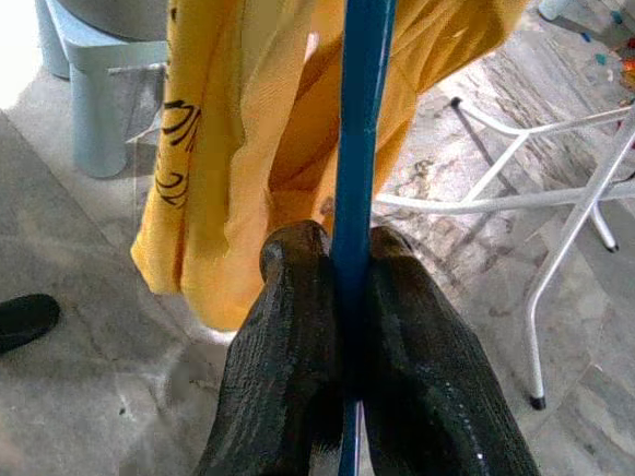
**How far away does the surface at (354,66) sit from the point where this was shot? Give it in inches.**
approximately 2.8 in

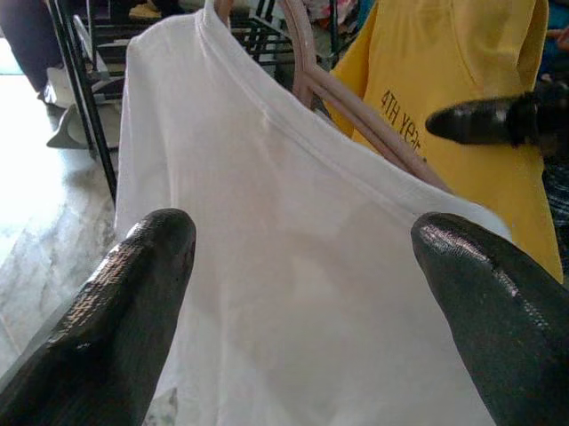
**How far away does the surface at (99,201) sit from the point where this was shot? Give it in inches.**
approximately 44.7 in

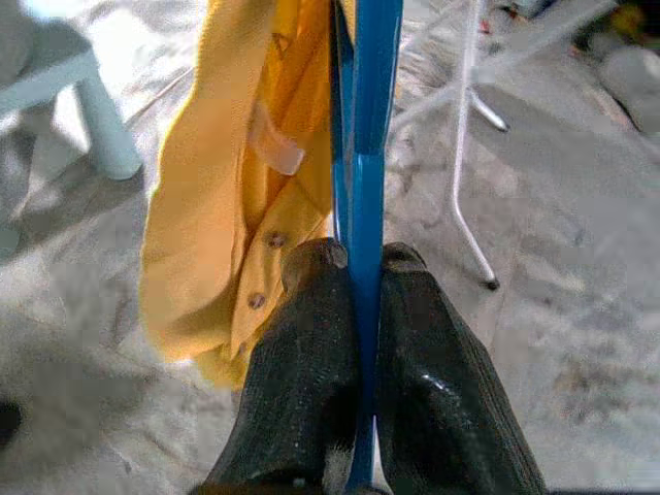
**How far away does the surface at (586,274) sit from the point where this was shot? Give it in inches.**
approximately 40.4 in

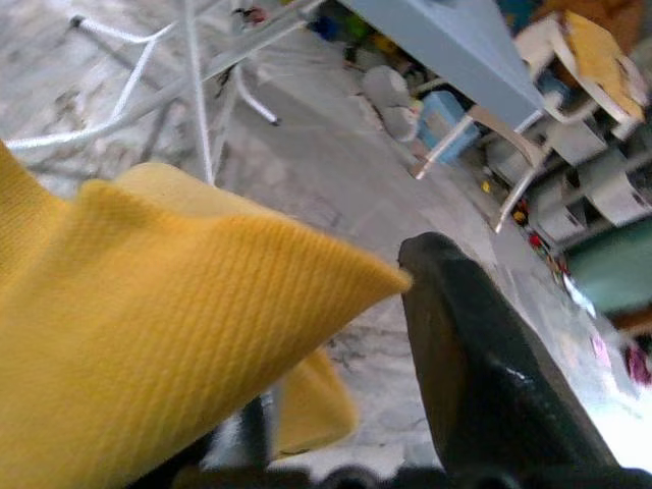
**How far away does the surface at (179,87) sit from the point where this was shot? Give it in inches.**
approximately 29.3 in

